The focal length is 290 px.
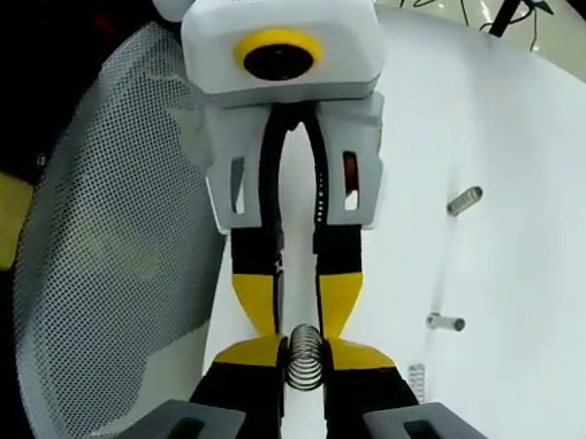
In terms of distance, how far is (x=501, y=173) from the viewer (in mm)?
281

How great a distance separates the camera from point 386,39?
350mm

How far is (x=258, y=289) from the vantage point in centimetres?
13.1

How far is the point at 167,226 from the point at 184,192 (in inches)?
1.49

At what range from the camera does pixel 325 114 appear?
121 mm

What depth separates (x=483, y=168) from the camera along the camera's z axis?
0.933ft

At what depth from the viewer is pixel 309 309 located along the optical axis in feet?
0.859

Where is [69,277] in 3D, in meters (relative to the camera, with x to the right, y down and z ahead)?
(-0.181, 0.047, 0.174)

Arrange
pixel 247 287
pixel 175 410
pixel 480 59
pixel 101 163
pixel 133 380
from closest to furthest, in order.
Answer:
1. pixel 175 410
2. pixel 247 287
3. pixel 101 163
4. pixel 133 380
5. pixel 480 59

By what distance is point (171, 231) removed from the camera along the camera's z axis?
0.850ft

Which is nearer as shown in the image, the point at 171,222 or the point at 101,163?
the point at 101,163

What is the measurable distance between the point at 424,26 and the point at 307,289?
45.1cm

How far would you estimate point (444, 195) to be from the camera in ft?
0.920

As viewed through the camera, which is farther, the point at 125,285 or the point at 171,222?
the point at 171,222

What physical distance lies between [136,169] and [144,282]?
0.339 feet

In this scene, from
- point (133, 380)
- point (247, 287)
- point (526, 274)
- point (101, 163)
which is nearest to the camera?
point (247, 287)

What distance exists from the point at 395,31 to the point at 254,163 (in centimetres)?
39.6

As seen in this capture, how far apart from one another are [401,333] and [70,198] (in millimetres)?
315

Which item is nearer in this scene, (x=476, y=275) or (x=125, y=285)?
(x=125, y=285)

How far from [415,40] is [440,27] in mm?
80

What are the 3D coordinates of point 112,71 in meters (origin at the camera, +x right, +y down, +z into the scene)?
(-0.150, -0.121, 0.177)

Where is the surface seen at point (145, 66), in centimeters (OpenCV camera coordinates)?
(-13.0, -13.4, 19.9)

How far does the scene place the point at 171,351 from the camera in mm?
261
